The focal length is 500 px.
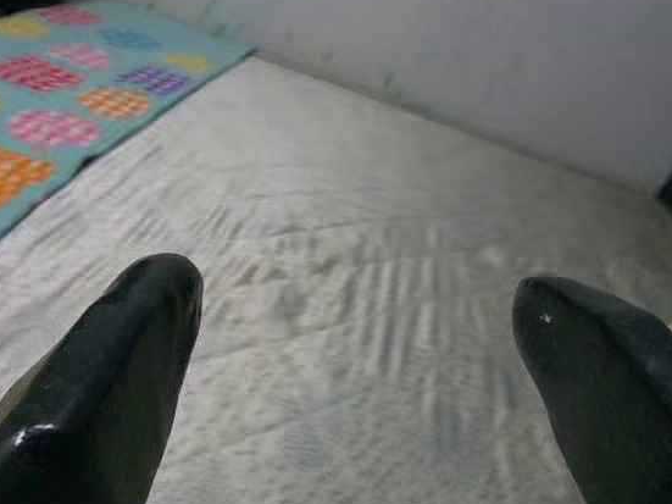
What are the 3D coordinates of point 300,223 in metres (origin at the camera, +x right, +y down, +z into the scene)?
(-0.055, -0.043, 0.763)

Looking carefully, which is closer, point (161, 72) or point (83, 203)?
point (83, 203)

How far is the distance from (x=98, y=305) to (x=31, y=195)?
0.66 m

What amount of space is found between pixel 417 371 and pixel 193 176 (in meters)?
0.46

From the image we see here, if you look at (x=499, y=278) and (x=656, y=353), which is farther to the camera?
(x=499, y=278)

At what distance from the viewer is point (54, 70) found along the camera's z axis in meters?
0.93

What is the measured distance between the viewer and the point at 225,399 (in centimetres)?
47.4

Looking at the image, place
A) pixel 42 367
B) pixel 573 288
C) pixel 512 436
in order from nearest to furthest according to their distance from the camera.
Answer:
pixel 42 367
pixel 573 288
pixel 512 436

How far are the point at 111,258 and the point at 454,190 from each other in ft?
2.33

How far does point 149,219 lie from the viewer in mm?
661

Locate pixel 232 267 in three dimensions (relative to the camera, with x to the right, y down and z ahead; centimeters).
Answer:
(-13.2, 2.0, 63.1)

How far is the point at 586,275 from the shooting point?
92.6 centimetres

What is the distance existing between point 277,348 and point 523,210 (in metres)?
0.74

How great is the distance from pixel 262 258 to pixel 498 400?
34.5cm

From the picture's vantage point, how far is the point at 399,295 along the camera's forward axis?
0.69m

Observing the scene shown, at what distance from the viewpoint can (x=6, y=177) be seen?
0.64 m

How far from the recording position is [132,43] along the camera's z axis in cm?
115.1

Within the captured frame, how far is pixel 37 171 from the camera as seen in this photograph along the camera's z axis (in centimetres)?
66.9

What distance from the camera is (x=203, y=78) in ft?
3.64

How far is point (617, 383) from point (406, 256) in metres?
0.72

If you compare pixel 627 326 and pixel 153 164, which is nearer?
pixel 627 326

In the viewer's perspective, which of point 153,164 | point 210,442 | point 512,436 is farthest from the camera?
point 153,164

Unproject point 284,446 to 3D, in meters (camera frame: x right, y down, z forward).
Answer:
(-0.047, 0.179, 0.454)
